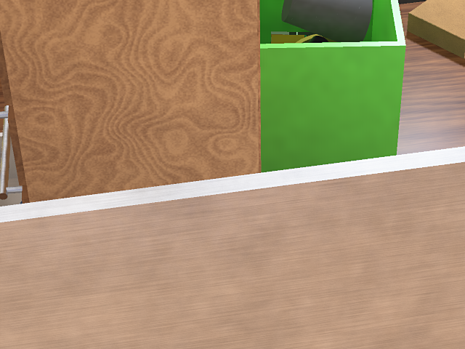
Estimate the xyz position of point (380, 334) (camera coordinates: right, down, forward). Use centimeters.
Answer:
(14.7, 15.9, 128.8)

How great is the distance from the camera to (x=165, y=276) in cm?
118.2

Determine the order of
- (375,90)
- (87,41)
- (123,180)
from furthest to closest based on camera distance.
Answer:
1. (375,90)
2. (123,180)
3. (87,41)

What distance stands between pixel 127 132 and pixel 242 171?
0.459ft

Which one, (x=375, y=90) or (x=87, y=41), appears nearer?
(x=87, y=41)

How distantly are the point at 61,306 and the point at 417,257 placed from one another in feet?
1.100

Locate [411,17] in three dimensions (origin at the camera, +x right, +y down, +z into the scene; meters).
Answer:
(0.285, -0.250, 2.060)

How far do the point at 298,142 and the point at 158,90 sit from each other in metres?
0.474

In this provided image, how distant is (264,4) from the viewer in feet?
6.534

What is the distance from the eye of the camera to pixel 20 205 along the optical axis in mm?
1120

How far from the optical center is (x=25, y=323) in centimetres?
119.2

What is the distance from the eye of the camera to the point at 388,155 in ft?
5.946

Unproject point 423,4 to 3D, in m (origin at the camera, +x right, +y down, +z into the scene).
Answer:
(0.305, -0.272, 2.075)

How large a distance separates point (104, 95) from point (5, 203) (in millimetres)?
472

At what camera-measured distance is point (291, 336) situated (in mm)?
1267

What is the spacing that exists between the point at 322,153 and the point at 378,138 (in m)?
0.081

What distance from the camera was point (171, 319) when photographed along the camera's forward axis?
48.08 inches

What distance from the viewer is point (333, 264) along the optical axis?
3.965 ft

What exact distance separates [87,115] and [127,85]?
2.29 inches

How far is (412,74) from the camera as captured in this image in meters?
1.999

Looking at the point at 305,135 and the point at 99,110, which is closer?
the point at 99,110

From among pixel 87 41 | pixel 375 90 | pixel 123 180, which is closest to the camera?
pixel 87 41

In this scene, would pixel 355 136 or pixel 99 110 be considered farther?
pixel 355 136
